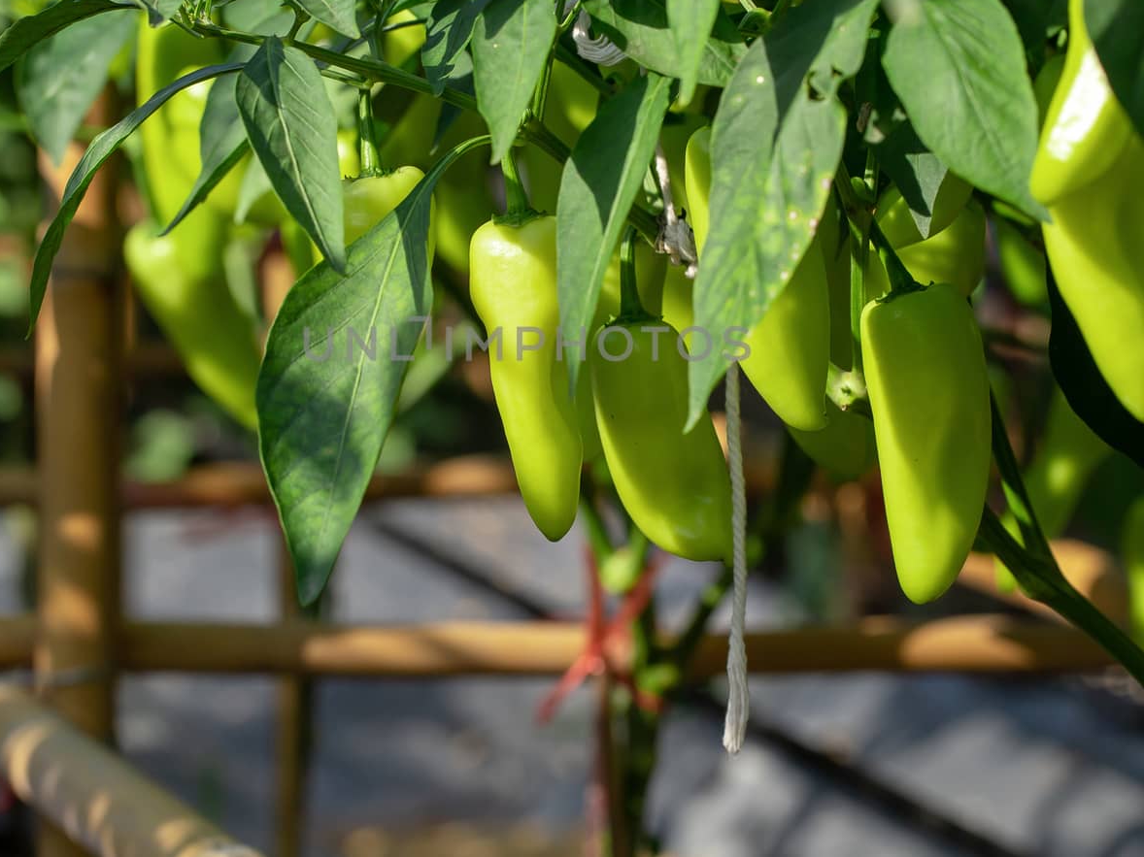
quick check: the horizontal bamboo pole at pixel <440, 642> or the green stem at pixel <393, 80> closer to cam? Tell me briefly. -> The green stem, I think.
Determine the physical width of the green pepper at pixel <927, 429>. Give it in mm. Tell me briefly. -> About 37 mm, judging by the image.
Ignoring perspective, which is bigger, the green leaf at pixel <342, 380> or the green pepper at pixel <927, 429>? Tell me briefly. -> The green leaf is bigger in reality.
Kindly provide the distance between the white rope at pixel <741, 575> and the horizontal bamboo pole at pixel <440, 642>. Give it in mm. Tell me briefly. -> That's roughly 554 mm.
